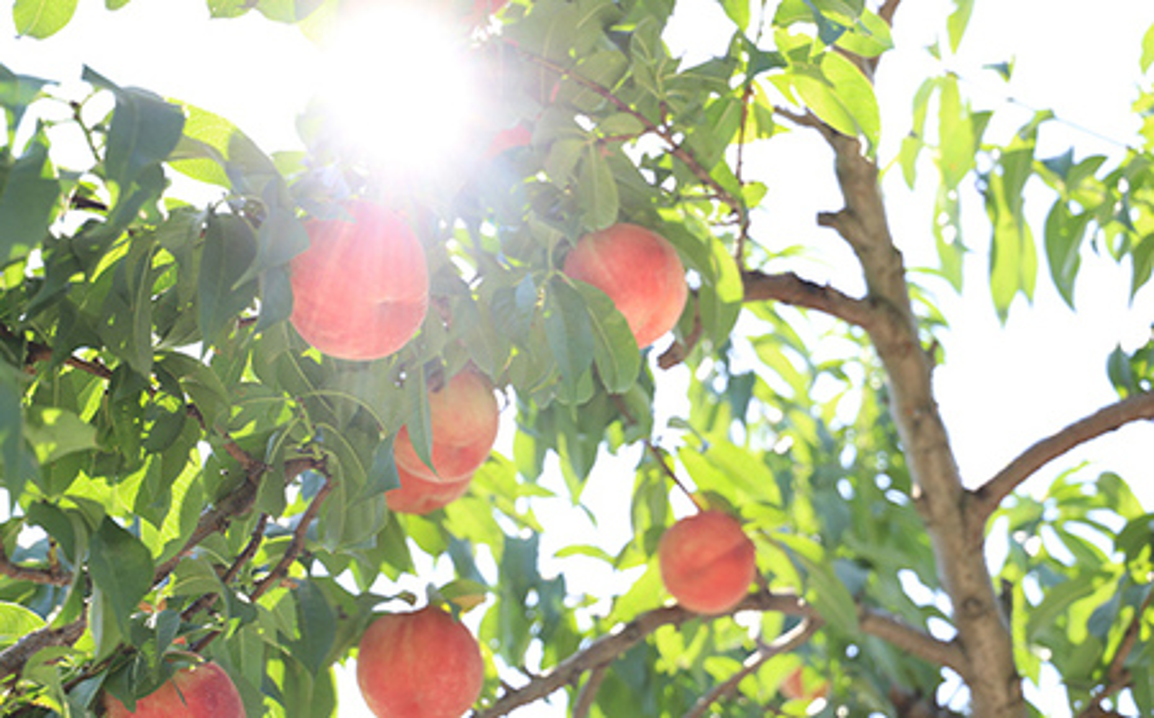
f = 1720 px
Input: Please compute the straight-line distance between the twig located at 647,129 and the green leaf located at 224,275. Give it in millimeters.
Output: About 286 millimeters, straight-line.
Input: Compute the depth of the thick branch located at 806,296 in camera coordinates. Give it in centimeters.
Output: Estimated at 130.4 centimeters.
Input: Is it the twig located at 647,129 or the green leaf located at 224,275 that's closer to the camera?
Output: the green leaf
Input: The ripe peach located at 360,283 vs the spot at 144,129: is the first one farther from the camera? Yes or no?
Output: yes
